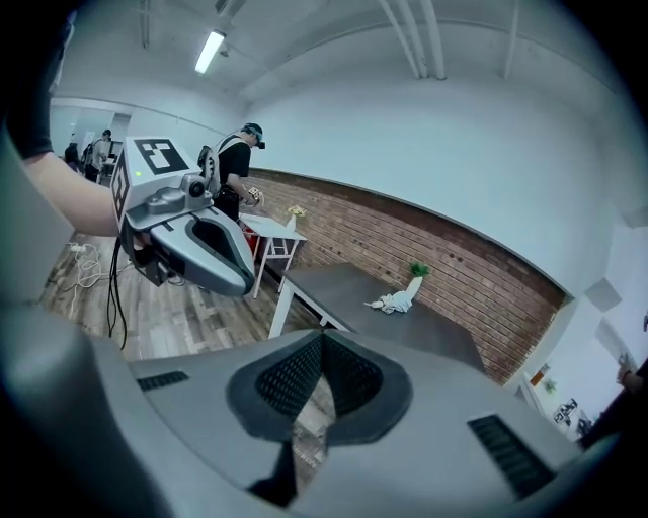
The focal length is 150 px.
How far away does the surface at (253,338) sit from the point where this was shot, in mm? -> 1071 mm.
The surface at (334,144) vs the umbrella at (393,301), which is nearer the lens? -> The umbrella at (393,301).
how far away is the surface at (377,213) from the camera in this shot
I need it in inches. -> 50.0 in.
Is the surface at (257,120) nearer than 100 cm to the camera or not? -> No.
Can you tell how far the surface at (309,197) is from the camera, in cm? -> 169.0 cm.
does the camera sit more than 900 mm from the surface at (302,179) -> Yes.
